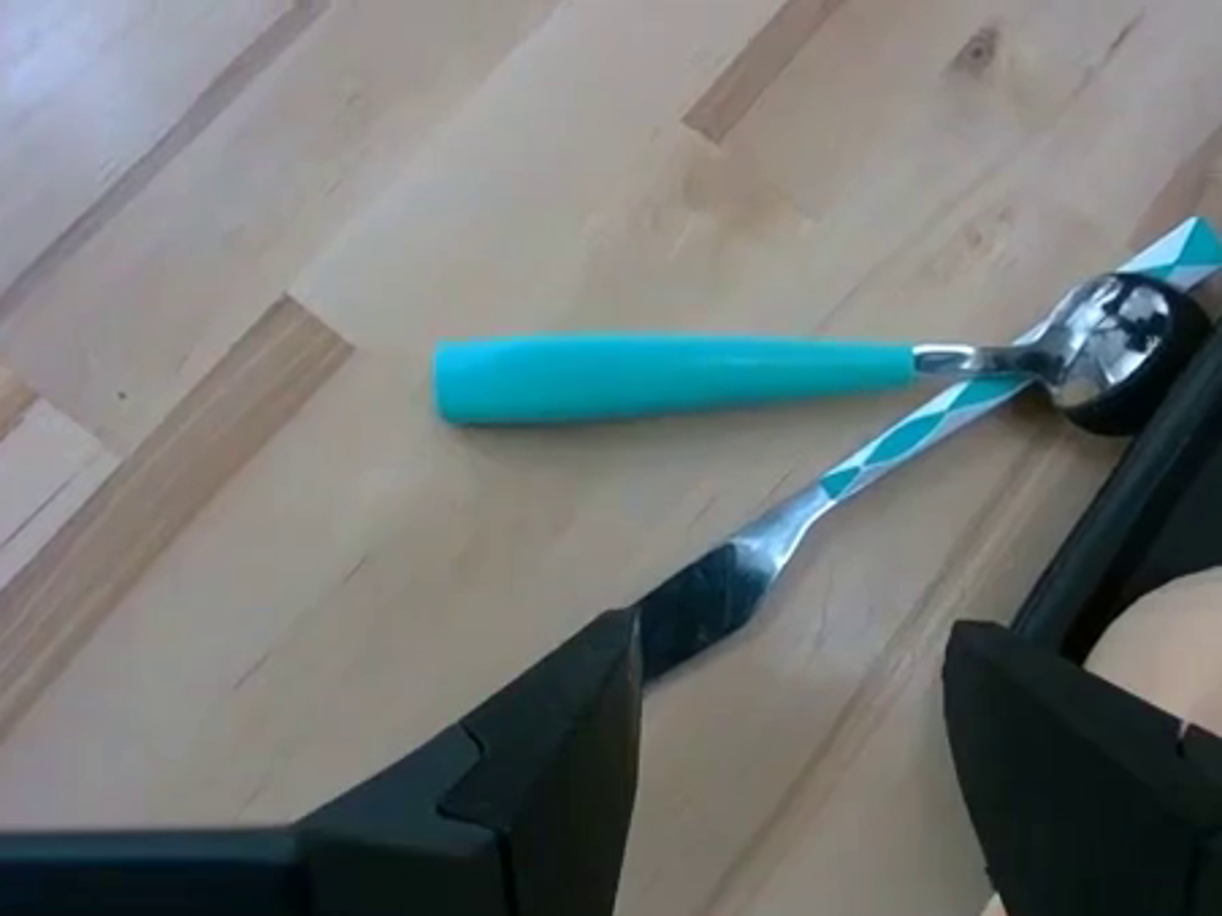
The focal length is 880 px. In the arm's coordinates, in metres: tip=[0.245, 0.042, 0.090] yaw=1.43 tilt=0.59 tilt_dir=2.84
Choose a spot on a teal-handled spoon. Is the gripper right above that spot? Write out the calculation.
Teal-handled spoon: at (684, 378)
Where the gripper would land: (716, 675)
Offset right in the image ≈ -0.008 m
Offset up in the image ≈ 0.066 m
Image right, in the arm's axes = (cos(yaw), sin(yaw)) = (cos(1.43), sin(1.43)) = (0.140, 0.990)
Image up, in the arm's axes = (-sin(yaw), cos(yaw)) = (-0.990, 0.140)
Move = offset right × image right + offset up × image up = -0.008 × (0.140, 0.990) + 0.066 × (-0.990, 0.140) = (-0.066, 0.001) m
Target = tip + move = (0.245, 0.042) + (-0.066, 0.001) = (0.179, 0.043) m
Length of the move = √((-0.066)² + 0.001²) = 0.066 m
Lined up (within 0.02 m)? 0.066 ≥ 0.02, so no
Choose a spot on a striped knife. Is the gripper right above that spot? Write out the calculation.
Striped knife: at (722, 589)
Where the gripper would land: (716, 675)
Offset right in the image ≈ 0.001 m
Offset up in the image ≈ 0.019 m
Image right, in the arm's axes = (cos(yaw), sin(yaw)) = (cos(1.43), sin(1.43)) = (0.140, 0.990)
Image up, in the arm's axes = (-sin(yaw), cos(yaw)) = (-0.990, 0.140)
Move = offset right × image right + offset up × image up = 0.001 × (0.140, 0.990) + 0.019 × (-0.990, 0.140) = (-0.019, 0.004) m
Target = tip + move = (0.245, 0.042) + (-0.019, 0.004) = (0.226, 0.046) m
Length of the move = √((-0.019)² + 0.004²) = 0.019 m
Lined up (within 0.02 m)? 0.019 < 0.02, so yes
